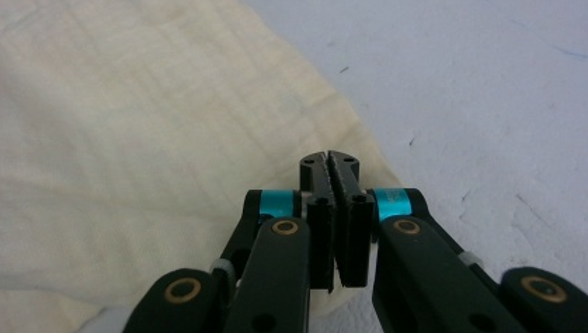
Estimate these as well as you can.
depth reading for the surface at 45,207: 11.9 cm.
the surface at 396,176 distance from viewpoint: 11.3 cm.
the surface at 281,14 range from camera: 14.3 cm.
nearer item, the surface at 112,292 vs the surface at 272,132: The surface at 112,292.
